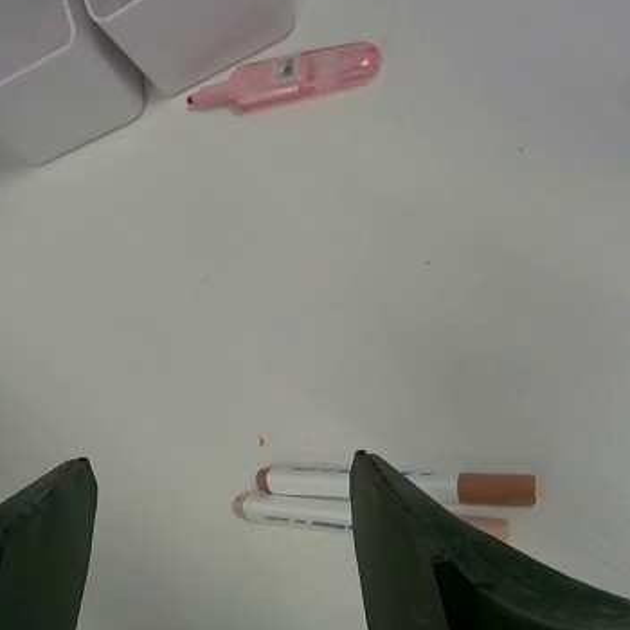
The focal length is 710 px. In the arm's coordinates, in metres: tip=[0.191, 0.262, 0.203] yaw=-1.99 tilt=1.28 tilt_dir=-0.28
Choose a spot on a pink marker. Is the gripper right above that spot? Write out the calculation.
Pink marker: pixel (344, 67)
Going straight down, the gripper lands at: (423, 564)
Error right in the image ≈ -0.008 m
Error up in the image ≈ 0.255 m
Image right, in the arm's axes = (cos(yaw), sin(yaw)) = (cos(-1.99), sin(-1.99)) = (-0.407, -0.913)
Image up, in the arm's axes = (-sin(yaw), cos(yaw)) = (0.913, -0.407)
Move = error right · image right + error up · image up = -0.008 · (-0.407, -0.913) + 0.255 · (0.913, -0.407) = (0.236, -0.096) m
New position = tip + move = (0.191, 0.262) + (0.236, -0.096) = (0.427, 0.166) m
Length of the move = √(0.236² + (-0.096)²) = 0.255 m
Lined up (within 0.02 m)? 0.255 ≥ 0.02, so no
